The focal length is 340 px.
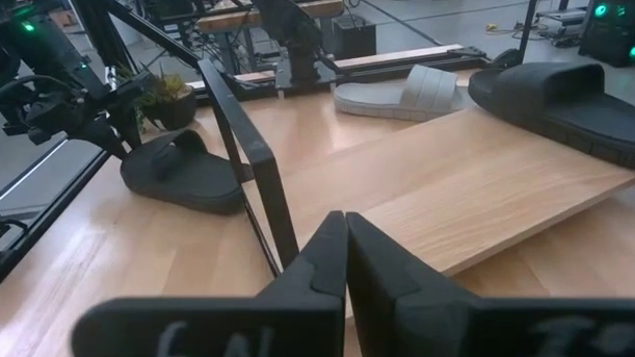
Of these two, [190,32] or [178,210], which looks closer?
[178,210]

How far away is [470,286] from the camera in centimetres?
27.8

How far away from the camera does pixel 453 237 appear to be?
0.265 m

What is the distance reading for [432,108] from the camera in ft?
1.665

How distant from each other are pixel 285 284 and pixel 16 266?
1.479ft

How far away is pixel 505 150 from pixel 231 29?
5.841ft

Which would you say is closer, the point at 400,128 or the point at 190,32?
the point at 400,128

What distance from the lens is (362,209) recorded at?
0.307m

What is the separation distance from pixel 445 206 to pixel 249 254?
7.50 inches

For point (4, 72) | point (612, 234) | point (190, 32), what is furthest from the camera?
point (190, 32)

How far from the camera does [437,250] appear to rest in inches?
10.10

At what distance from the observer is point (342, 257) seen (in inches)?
2.92

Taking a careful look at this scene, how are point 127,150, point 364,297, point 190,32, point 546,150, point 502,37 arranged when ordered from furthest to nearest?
point 502,37 > point 190,32 > point 127,150 > point 546,150 > point 364,297

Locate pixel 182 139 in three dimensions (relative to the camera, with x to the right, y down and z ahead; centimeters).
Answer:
(-19.2, -5.4, 47.8)

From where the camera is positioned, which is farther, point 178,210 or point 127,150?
point 127,150

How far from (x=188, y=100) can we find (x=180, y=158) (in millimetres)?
188

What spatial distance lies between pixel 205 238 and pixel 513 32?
3814 mm

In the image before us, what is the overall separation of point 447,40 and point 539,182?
3459mm

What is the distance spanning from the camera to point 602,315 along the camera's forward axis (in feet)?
0.117

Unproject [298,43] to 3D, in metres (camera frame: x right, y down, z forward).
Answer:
(-0.036, -0.261, 0.651)

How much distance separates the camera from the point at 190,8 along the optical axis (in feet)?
6.045

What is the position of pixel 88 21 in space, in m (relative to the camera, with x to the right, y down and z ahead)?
(-0.404, -0.277, 0.590)

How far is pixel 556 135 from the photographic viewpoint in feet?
1.151
